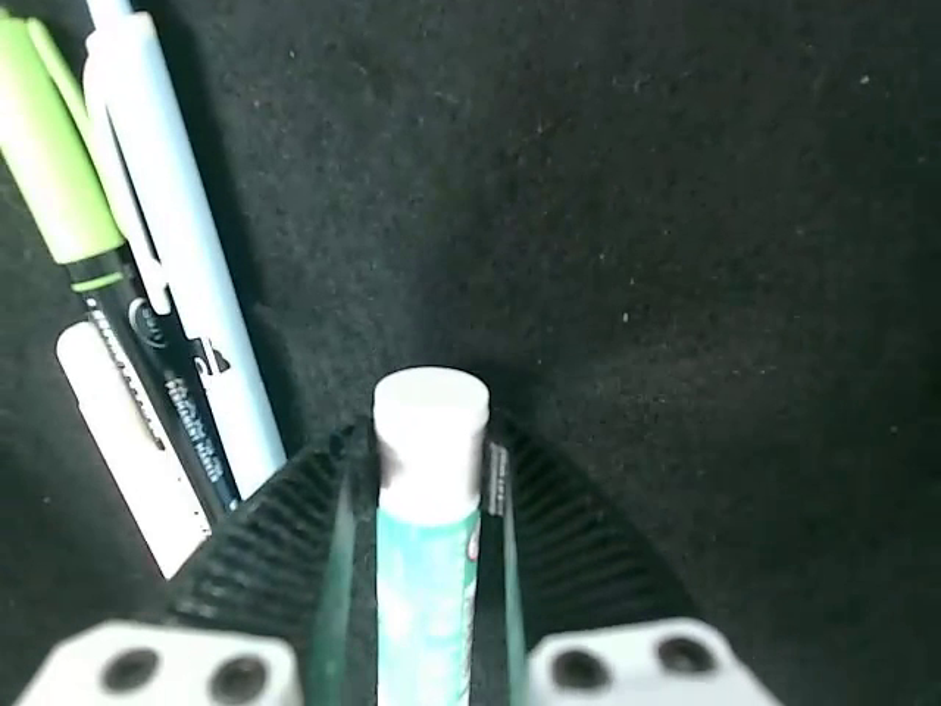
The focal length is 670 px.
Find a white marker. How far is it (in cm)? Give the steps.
Pixel: (125, 440)
Opposite edges: (105, 459), (164, 429)
Apparent span = √((164 − 105)² + (459 − 429)²) = 66 px
Real span ≈ 1.5 cm
Distance = focal length × real span ÷ apparent span = 670 × 1.5 ÷ 66 = 15.2 cm
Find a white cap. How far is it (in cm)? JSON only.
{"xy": [428, 419], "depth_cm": 11.9}
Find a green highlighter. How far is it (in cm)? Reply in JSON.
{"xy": [52, 161], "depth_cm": 12.0}
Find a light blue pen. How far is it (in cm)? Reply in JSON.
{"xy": [177, 250], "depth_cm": 12.5}
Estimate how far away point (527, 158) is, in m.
0.119
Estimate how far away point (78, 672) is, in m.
0.071
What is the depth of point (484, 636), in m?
0.175
